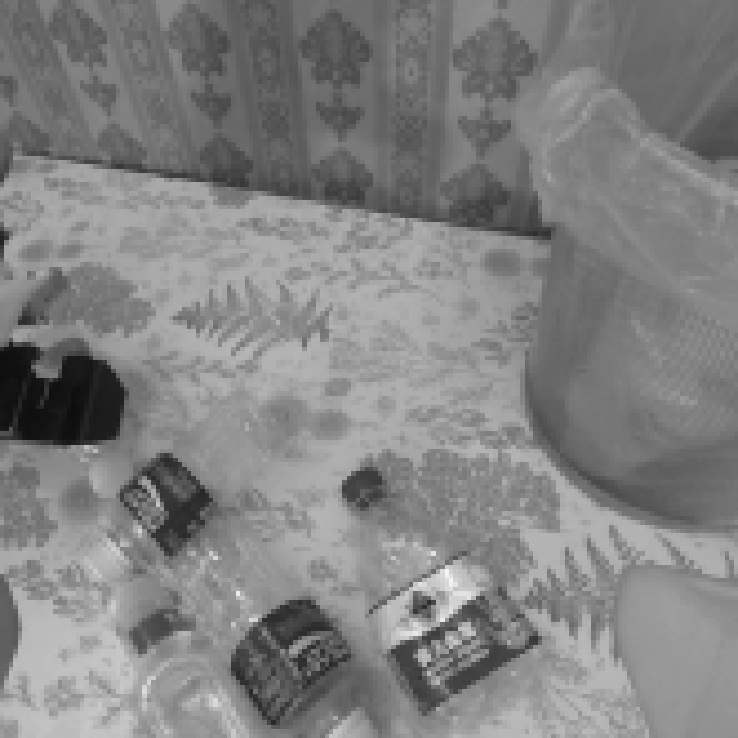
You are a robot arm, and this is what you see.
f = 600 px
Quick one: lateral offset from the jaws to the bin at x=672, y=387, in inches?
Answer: Right: 7.6 inches
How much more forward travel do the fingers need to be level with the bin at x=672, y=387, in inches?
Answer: Approx. 8.2 inches
